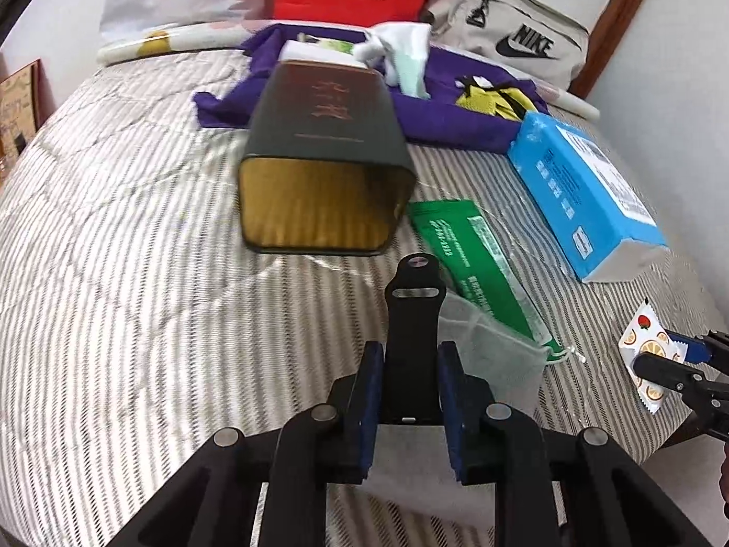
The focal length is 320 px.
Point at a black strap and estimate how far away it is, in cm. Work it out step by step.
Pixel: (415, 325)
Endpoints: (387, 337), (437, 339)
Size in the image = sqrt((437 - 387)**2 + (339 - 337)**2) = 50 px
Actual size ~ 1.9 cm
Depth = focal length * actual size / size in the image = 320 * 1.9 / 50 = 12.2 cm
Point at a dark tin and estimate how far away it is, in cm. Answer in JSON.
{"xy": [325, 157], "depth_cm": 12.0}
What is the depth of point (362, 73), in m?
0.183
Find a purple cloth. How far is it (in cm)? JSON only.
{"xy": [444, 78], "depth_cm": 37.6}
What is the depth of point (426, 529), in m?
0.105
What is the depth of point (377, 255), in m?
0.180
